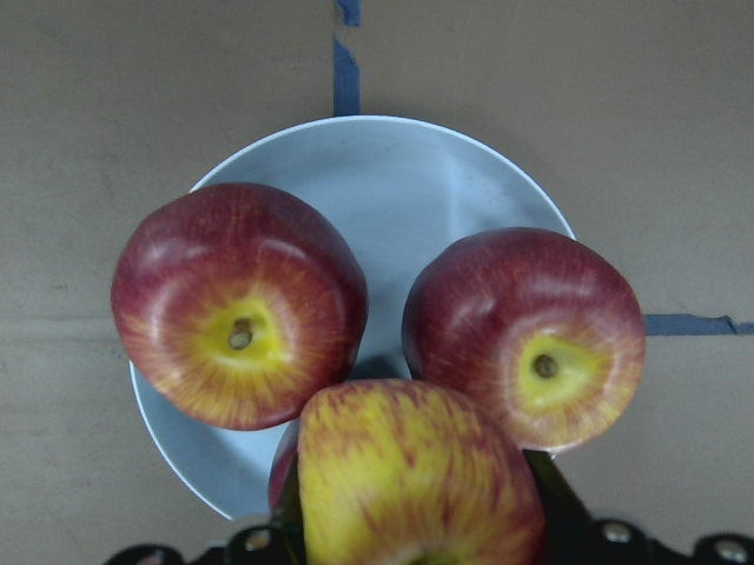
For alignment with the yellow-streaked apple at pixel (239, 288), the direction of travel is left.
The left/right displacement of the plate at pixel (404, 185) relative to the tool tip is 3 mm left.
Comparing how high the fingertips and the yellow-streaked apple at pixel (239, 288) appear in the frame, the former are lower.
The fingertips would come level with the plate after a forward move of 60 mm.
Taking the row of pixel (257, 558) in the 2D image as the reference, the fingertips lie above it.
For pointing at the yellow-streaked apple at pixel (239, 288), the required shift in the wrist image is up.
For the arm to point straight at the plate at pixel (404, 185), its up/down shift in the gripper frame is 90 mm up.
